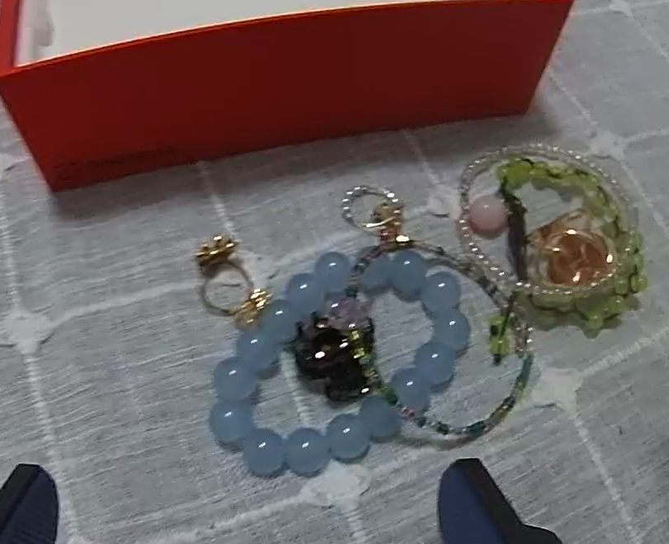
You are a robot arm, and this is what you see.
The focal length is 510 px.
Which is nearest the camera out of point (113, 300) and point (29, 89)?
Point (29, 89).
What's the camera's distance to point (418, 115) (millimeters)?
Roughly 206 mm.
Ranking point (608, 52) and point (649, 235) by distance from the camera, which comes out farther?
Point (608, 52).
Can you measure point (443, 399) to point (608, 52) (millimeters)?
Roughly 178 mm.
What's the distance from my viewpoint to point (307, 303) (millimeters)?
Roughly 175 mm.
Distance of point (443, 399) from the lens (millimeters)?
Roughly 166 mm.
